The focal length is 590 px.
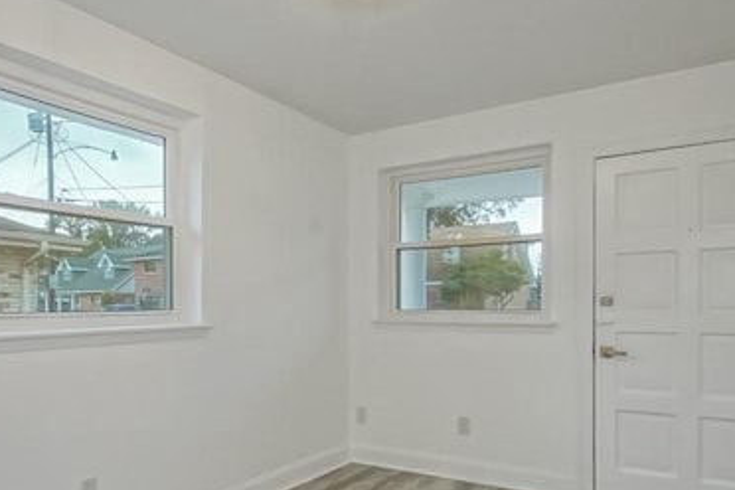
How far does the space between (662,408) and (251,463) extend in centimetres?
231

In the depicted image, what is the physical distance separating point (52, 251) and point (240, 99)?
1.42 metres

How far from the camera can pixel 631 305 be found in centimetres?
340

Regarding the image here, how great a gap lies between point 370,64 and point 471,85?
0.67 m

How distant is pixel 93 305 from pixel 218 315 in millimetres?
701

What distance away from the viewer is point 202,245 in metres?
3.08

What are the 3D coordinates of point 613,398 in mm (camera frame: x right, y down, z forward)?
(1391, 884, 3408)

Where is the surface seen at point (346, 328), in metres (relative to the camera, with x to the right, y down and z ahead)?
(-0.16, 0.63, 4.27)

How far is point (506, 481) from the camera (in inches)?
143

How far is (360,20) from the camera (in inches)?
106

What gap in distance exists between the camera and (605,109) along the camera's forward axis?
3547 millimetres

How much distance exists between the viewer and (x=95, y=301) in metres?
2.64

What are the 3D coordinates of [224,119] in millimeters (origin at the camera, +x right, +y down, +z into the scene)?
(-807, -691, 3270)

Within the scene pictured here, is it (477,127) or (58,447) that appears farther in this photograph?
(477,127)

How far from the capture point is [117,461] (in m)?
2.52

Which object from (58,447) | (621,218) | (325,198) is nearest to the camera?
(58,447)

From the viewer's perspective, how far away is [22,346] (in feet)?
7.13

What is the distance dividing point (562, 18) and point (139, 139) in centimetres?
208

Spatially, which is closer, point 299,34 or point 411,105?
point 299,34

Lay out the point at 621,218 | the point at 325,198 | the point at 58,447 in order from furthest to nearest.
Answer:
the point at 325,198, the point at 621,218, the point at 58,447

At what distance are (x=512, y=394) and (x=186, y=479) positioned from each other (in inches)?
79.6

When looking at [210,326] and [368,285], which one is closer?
[210,326]

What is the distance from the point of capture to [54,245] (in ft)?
8.10
